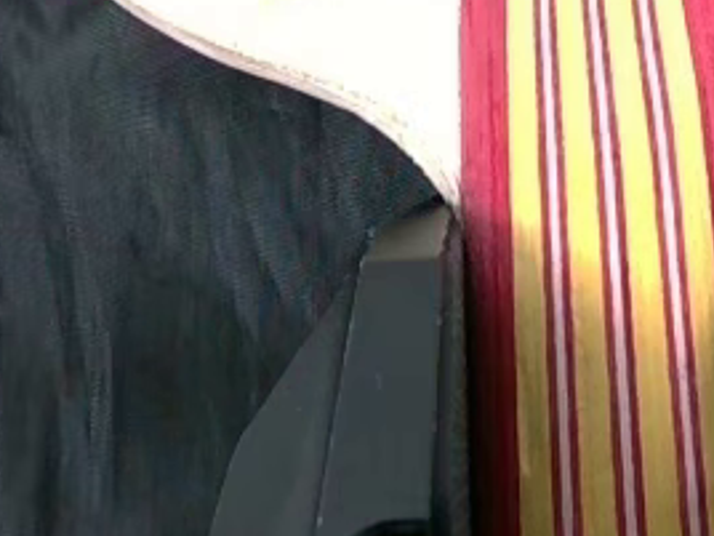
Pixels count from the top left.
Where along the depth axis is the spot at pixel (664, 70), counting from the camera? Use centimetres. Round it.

Close to 9 centimetres.

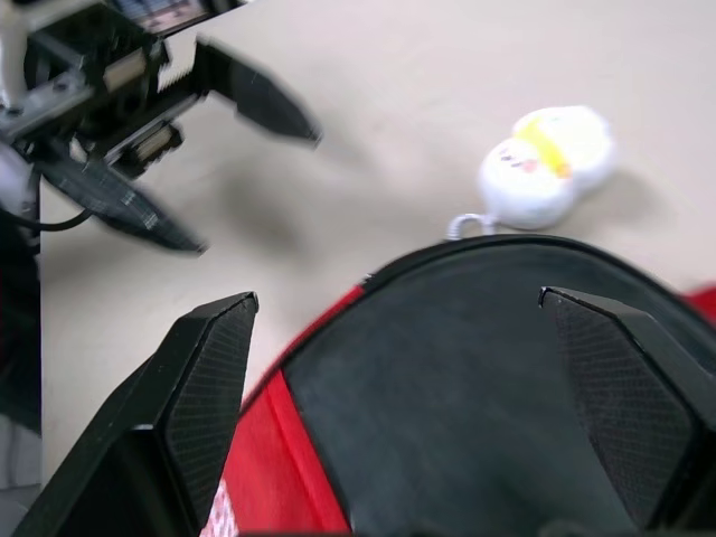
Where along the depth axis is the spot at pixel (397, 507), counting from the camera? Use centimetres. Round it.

Close to 16 centimetres.

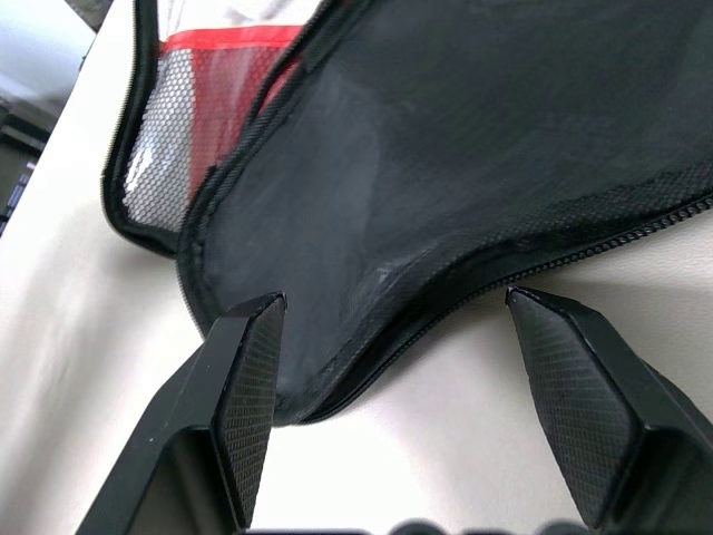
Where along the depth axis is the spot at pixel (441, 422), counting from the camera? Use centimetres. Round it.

Close to 13 centimetres.

